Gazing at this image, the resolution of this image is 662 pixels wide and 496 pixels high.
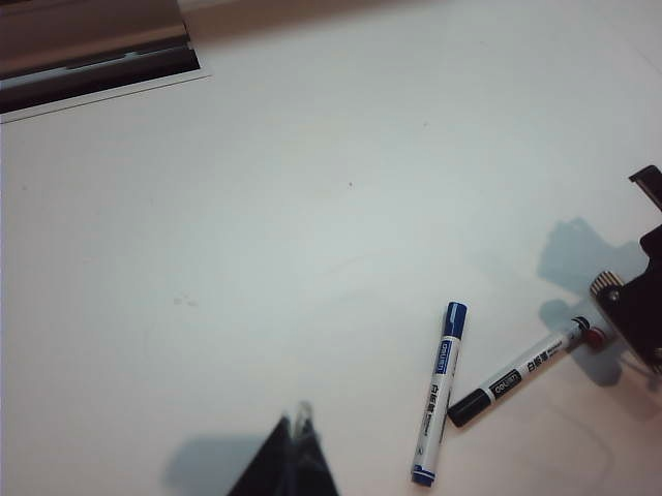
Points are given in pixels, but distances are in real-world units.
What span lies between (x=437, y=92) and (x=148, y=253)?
1.180ft

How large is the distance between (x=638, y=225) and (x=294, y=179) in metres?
0.341

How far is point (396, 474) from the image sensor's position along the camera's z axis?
344 mm

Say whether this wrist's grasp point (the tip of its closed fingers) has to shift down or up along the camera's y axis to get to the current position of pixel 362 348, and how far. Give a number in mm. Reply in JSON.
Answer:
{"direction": "down", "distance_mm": 45}

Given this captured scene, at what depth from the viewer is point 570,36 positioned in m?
0.599

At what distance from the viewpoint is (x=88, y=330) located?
0.392m

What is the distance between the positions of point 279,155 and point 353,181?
3.26 inches

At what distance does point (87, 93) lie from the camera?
52.7cm

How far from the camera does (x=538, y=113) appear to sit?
0.531 m

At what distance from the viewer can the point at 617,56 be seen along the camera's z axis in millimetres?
583

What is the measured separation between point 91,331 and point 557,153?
481 mm

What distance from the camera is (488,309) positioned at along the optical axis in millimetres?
411

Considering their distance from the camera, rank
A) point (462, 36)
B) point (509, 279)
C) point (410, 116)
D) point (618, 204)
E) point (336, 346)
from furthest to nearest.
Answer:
point (462, 36)
point (410, 116)
point (618, 204)
point (509, 279)
point (336, 346)

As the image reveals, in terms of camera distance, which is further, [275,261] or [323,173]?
[323,173]

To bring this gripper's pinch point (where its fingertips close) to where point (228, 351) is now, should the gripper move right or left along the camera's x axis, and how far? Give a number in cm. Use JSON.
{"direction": "left", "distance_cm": 8.2}

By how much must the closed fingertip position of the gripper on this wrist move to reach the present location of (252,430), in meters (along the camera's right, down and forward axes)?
(-0.056, 0.099, 0.262)

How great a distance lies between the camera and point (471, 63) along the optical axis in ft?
1.868

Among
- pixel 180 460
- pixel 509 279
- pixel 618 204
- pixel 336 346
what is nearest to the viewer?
pixel 180 460

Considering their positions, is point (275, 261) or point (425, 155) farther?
point (425, 155)

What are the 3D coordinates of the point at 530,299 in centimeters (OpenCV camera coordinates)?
(16.8, 4.4, 41.7)

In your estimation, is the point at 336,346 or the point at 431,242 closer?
the point at 336,346

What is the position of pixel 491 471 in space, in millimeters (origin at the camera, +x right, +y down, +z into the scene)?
(112, 164, 347)

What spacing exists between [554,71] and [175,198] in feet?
1.515

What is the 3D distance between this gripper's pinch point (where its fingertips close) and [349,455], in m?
0.280

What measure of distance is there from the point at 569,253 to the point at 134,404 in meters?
0.398

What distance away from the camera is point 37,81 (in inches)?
21.05

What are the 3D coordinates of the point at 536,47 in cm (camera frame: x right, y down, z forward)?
(24.4, -25.2, 58.7)
